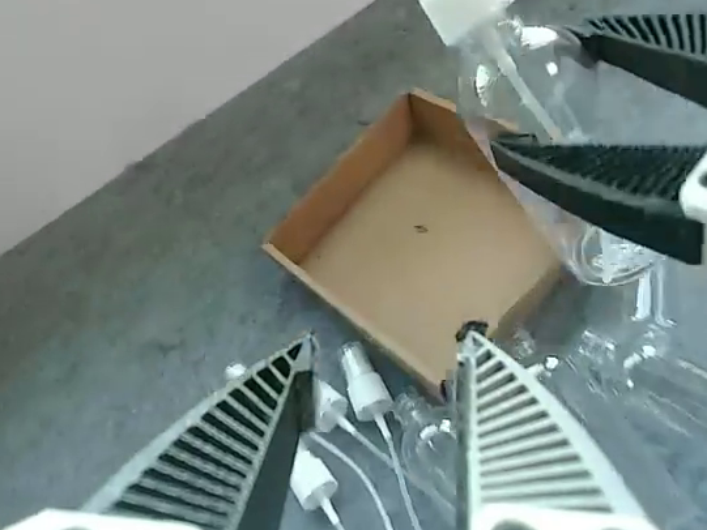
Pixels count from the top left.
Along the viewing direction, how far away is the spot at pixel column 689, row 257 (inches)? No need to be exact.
6 inches
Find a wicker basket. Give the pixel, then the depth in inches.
Not in this picture
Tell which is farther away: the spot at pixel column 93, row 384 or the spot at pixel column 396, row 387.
The spot at pixel column 93, row 384
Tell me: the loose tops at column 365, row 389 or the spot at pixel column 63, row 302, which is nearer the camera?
The loose tops at column 365, row 389
